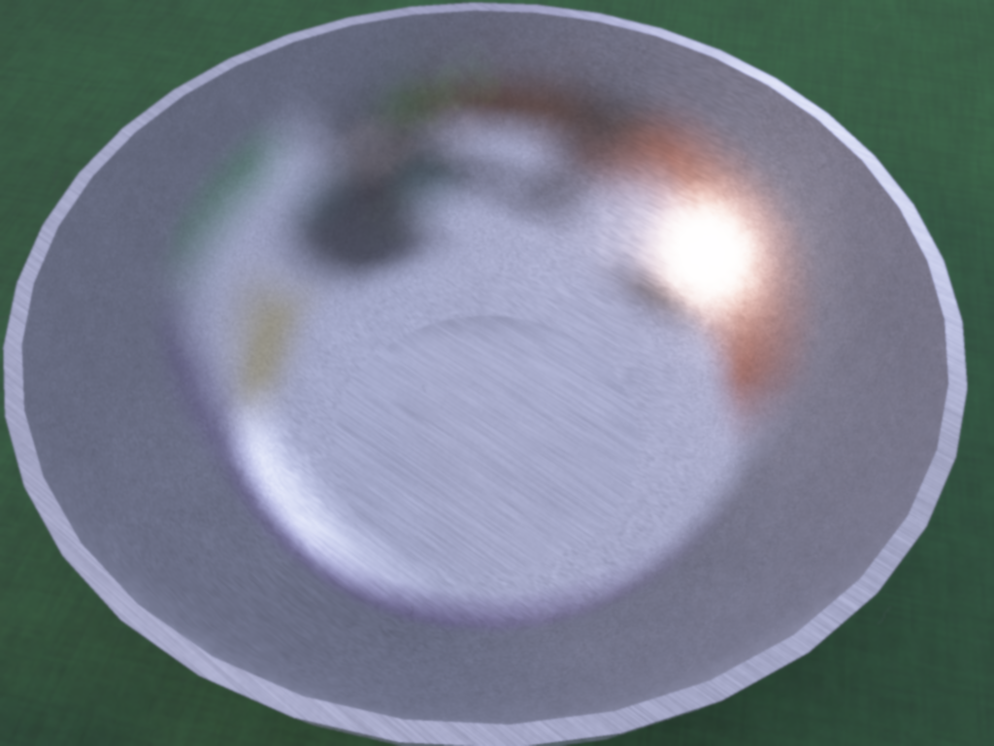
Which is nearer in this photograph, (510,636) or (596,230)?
(510,636)

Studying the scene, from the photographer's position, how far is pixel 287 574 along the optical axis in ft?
0.641

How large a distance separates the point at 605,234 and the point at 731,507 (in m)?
0.078

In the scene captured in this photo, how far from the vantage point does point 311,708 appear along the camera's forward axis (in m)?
0.135

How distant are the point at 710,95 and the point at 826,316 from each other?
0.190ft

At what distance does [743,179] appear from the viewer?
229 millimetres

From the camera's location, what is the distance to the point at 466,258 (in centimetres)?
25.2

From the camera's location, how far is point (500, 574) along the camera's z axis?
205mm

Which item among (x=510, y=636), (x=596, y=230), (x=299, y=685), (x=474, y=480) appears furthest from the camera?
(x=596, y=230)

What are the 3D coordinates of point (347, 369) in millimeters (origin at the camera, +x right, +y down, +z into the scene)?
(-35, -1, 235)

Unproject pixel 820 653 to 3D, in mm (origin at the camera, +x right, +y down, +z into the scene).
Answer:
(65, 56, 200)

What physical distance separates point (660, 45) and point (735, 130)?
26 mm

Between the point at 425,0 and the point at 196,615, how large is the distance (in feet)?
0.777

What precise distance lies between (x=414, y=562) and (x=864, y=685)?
3.65 inches

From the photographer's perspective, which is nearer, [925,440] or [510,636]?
[925,440]

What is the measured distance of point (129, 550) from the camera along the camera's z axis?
0.550 ft

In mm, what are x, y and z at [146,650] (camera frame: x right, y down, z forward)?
(-70, 55, 199)

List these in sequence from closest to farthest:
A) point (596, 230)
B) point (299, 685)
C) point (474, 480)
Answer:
1. point (299, 685)
2. point (474, 480)
3. point (596, 230)

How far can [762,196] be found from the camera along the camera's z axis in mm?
226

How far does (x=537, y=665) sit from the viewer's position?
18.1cm

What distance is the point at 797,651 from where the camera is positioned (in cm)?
14.1
